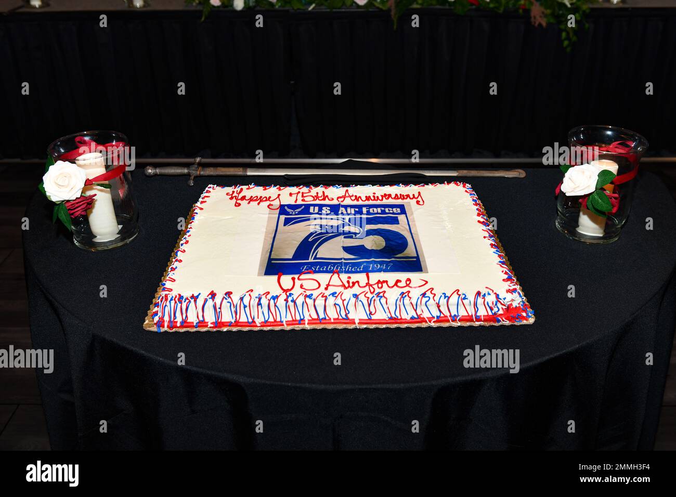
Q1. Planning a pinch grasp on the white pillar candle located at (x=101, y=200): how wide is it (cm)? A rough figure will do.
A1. About 5 cm across.

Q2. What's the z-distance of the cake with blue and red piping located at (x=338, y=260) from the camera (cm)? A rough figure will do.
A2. Roughly 152 cm.

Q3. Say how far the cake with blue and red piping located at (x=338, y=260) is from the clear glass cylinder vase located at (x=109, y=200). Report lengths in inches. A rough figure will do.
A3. Around 18 in.

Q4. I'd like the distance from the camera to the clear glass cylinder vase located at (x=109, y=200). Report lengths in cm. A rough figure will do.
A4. The depth is 161 cm.

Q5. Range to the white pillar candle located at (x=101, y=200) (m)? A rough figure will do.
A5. 1.60 m or so.

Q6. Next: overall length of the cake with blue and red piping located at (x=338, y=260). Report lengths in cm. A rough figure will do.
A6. 59 cm end to end.

